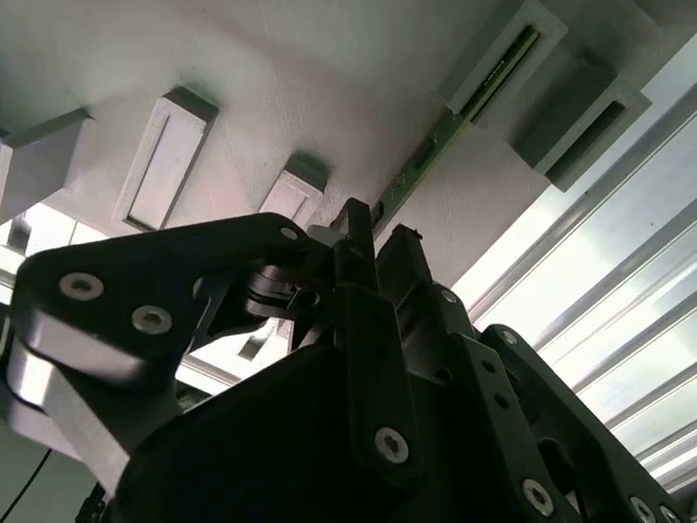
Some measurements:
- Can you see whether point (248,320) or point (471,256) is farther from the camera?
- point (471,256)
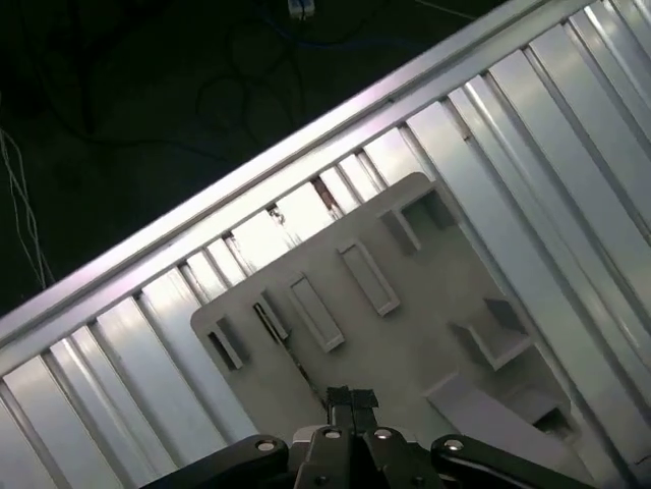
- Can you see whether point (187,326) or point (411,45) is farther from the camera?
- point (411,45)
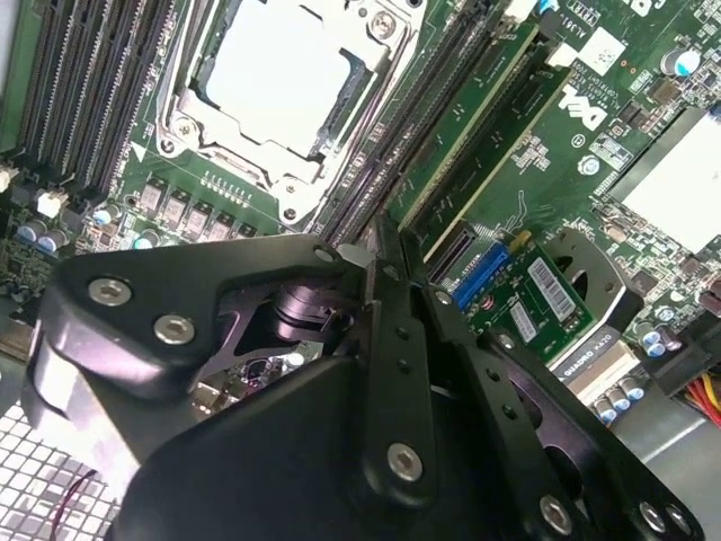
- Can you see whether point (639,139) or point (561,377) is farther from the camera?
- point (639,139)
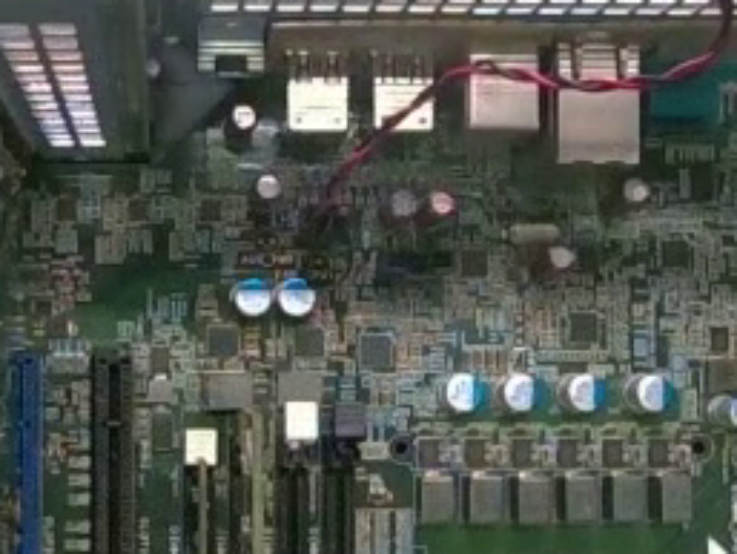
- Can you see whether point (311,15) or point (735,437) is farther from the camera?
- point (735,437)
